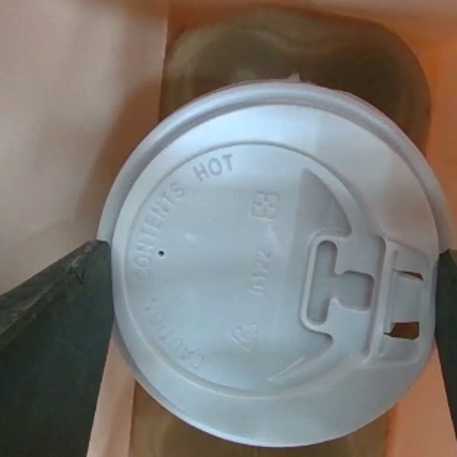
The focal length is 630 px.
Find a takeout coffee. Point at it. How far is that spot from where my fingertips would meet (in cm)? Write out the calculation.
Where the fingertips would meet: at (272, 262), depth ≈ 14.9 cm
Takeout coffee: at (251, 229), depth ≈ 14.4 cm
Ahead = object depth - fingertip depth = 14.4 - 14.9 = -0.5 cm
Right of the fingertips ≈ -0.5 cm
Down from the fingertips ≈ -0.8 cm
Distance = sqrt(ahead^2 + right^2 + down^2) = sqrt((-0.5)^2 + (-0.5)^2 + (-0.8)^2) = 1.1 cm
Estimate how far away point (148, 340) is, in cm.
14.5
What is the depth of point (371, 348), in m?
0.14
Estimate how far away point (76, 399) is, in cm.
11.9
